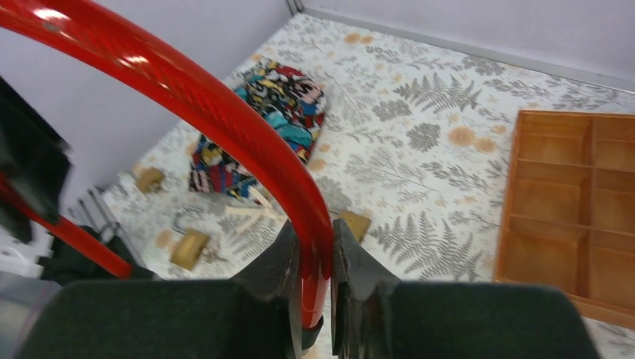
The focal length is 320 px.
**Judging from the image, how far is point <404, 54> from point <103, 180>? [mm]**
Roughly 776 millimetres.

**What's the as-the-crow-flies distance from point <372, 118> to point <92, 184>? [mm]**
Roughly 692 millimetres.

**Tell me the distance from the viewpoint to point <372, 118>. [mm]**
Roughly 615 millimetres.

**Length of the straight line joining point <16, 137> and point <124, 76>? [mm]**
Roughly 214 millimetres.

